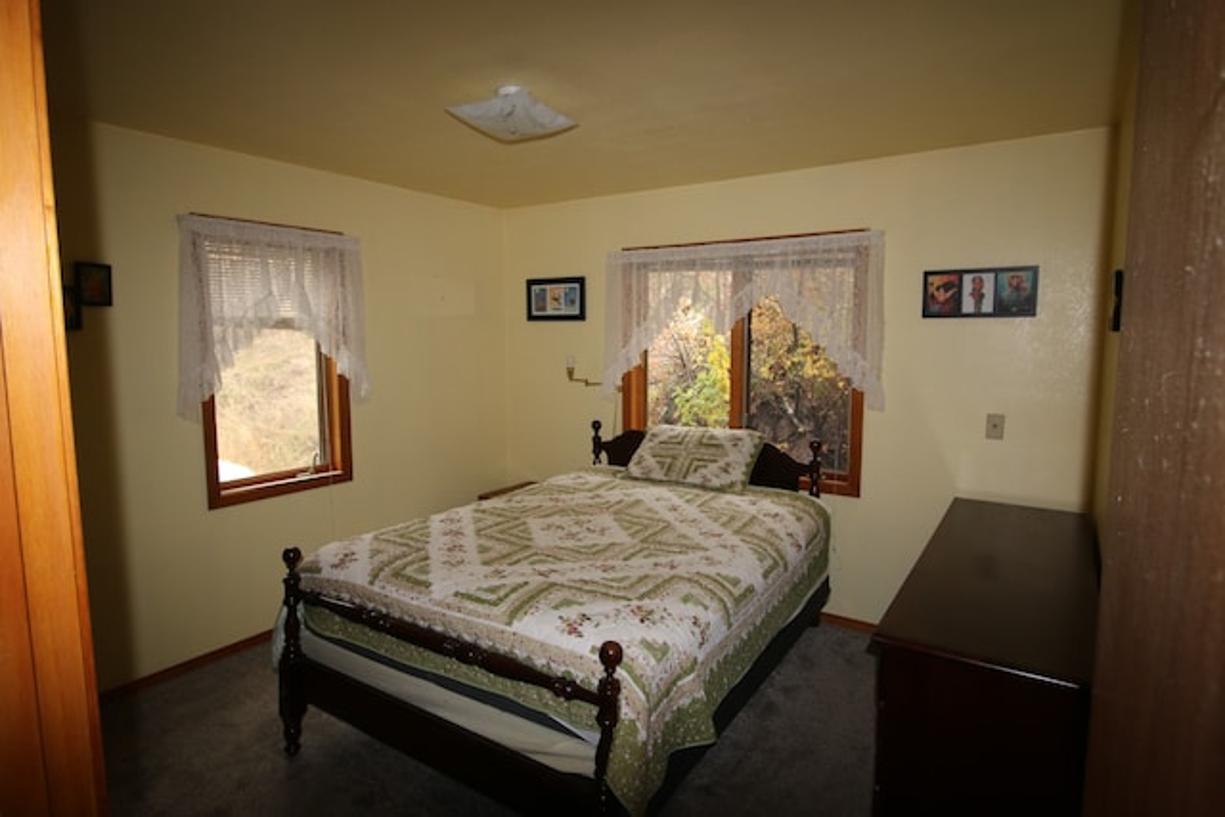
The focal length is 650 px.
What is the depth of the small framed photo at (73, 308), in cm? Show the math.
Edges: (70, 284), (73, 331)
Actual span ≈ 18.3 cm
Span in the image = √((73 − 70)² + (331 − 284)²) = 47 px
Depth = focal length × actual span / span in the image = 650 × 18.3 / 47 = 253.1 cm
